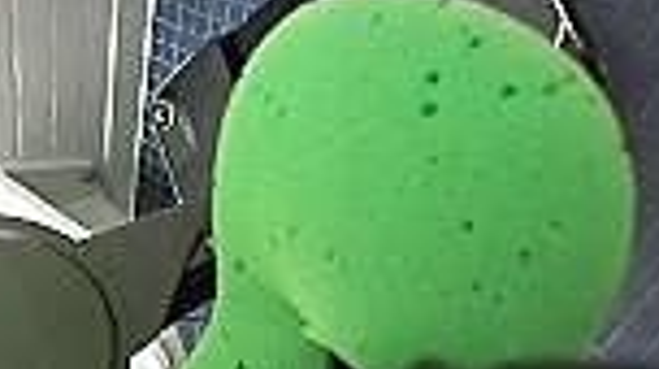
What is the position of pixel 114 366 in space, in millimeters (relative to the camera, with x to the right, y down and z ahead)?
(-107, 91, 181)

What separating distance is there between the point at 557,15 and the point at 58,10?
1.148 meters

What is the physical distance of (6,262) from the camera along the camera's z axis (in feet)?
0.514

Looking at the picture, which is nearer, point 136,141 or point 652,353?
point 652,353

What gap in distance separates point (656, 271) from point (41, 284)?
2.799 feet

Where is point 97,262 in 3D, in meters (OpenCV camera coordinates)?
(-0.119, 0.040, 0.187)

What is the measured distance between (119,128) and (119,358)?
1212 mm

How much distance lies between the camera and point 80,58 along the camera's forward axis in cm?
105.2

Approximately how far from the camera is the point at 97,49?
1080 millimetres

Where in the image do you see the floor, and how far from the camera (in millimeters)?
(648, 45), 596 millimeters

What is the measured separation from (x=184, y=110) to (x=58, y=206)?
0.623m

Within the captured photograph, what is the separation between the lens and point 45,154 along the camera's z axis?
1067mm

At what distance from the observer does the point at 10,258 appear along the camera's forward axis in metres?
0.158

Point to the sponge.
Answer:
(418, 197)

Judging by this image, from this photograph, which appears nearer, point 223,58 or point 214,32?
point 223,58

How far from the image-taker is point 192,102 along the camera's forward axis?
66.2 centimetres

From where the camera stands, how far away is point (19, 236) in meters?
0.163

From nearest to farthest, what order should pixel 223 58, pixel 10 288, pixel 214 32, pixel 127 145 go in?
pixel 10 288 → pixel 223 58 → pixel 214 32 → pixel 127 145

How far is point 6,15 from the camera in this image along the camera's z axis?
2.878 feet
